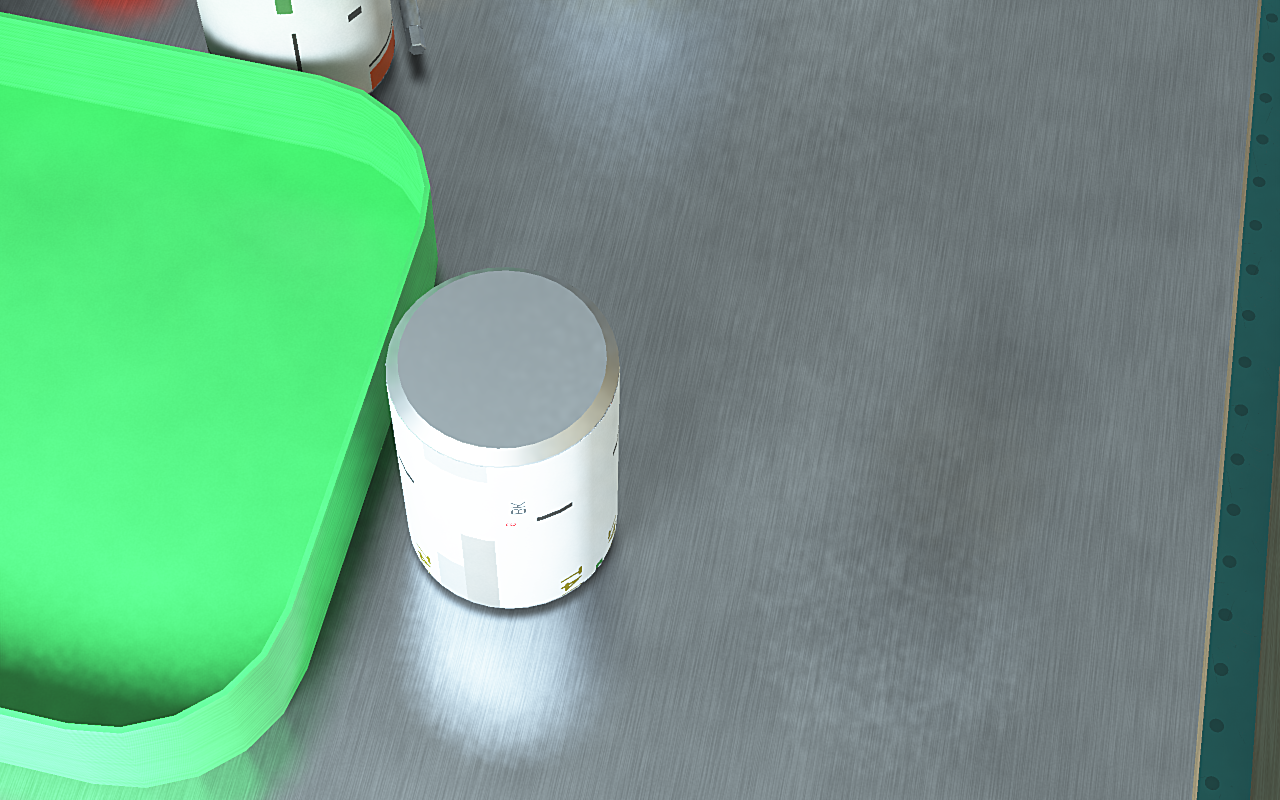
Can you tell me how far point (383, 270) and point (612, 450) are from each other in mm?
161

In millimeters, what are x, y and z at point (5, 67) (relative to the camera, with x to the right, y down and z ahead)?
(-249, -130, 891)

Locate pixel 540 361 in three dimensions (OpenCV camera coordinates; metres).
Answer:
(-0.031, -0.012, 0.715)

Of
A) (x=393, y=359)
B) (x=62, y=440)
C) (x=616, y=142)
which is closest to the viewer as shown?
(x=393, y=359)

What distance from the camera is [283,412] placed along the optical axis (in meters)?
0.827

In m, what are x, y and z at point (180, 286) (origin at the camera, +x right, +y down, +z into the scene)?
(-0.173, -0.043, 0.855)

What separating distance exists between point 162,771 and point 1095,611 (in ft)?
1.063

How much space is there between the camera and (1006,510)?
32.10 inches

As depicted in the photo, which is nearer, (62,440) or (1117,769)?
(1117,769)

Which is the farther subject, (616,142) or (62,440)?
(616,142)

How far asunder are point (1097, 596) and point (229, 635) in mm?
303

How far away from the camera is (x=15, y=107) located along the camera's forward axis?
89.6cm

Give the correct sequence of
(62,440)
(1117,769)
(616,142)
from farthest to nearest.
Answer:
(616,142)
(62,440)
(1117,769)

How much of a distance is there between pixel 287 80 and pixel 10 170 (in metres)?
0.119

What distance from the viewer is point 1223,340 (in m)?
0.854

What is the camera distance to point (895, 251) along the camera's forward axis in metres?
0.872

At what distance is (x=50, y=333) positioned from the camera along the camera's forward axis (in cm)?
84.3

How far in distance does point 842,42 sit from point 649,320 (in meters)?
0.156

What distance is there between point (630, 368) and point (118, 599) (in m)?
0.203

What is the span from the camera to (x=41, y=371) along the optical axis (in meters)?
0.835

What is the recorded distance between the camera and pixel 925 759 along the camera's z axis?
766mm

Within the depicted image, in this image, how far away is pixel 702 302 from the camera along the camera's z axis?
858mm
